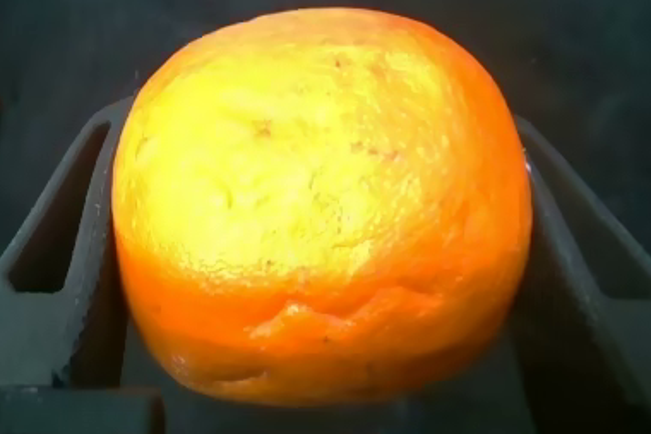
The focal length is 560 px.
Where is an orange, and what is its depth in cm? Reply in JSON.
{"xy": [322, 192], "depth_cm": 6.9}
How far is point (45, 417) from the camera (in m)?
0.062
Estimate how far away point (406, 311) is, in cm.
7.0
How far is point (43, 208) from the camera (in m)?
0.091
